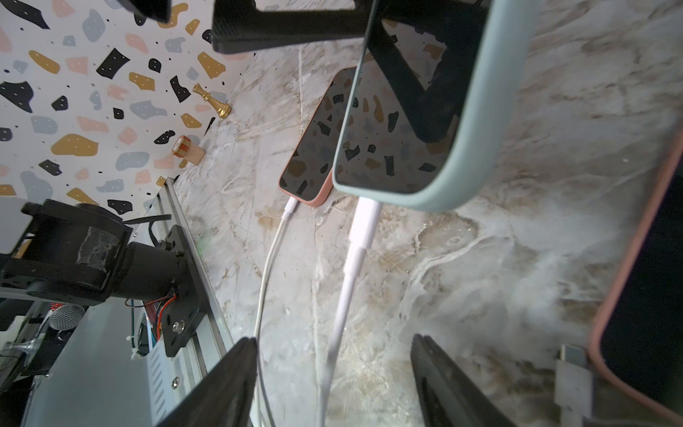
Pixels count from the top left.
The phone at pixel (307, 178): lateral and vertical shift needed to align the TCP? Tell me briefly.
Translate 1.2 inches left and 0.4 inches up.
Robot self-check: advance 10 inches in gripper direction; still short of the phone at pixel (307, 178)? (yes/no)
no
